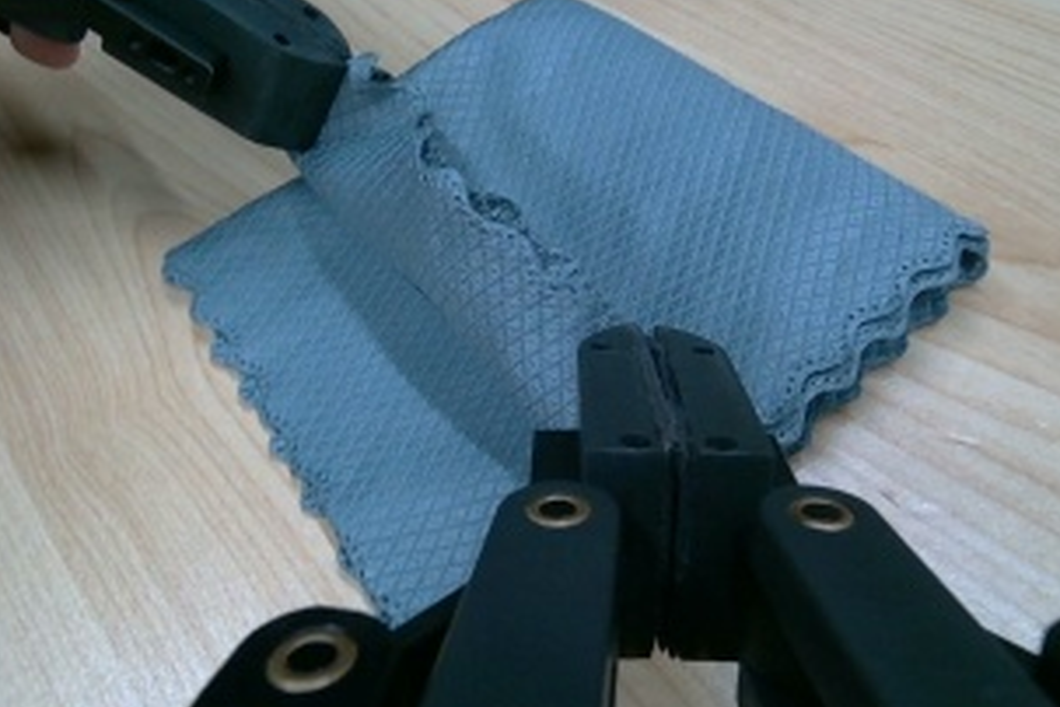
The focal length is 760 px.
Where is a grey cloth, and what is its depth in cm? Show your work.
Pixel: (550, 190)
Edge pixels: (273, 438), (793, 122)
Size in pixels = sqrt((793 - 273)^2 + (438 - 122)^2) = 608 px
Physical size: about 11.3 cm
Distance = focal length * physical size / size in pixels = 760 * 11.3 / 608 = 14.1 cm
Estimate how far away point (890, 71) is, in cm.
18.5
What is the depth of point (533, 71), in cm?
16.2
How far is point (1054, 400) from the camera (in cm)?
12.9
